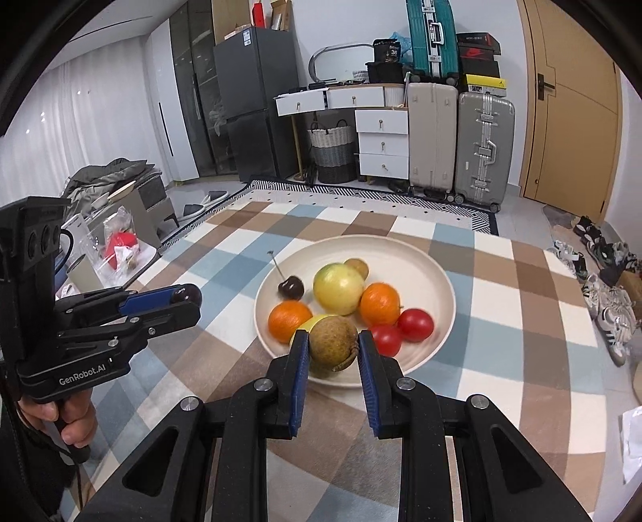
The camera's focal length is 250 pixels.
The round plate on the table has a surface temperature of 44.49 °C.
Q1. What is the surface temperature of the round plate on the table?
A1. The plate's surface temperature is 44.49 °C.

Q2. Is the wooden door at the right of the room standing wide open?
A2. No, the wooden door is shut.

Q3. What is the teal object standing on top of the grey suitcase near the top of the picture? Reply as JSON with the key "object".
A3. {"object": "suitcase"}

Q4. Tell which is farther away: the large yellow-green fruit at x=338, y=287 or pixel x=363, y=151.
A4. pixel x=363, y=151

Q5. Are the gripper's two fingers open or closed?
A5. The gripper is open, with a gap between its two fingers.

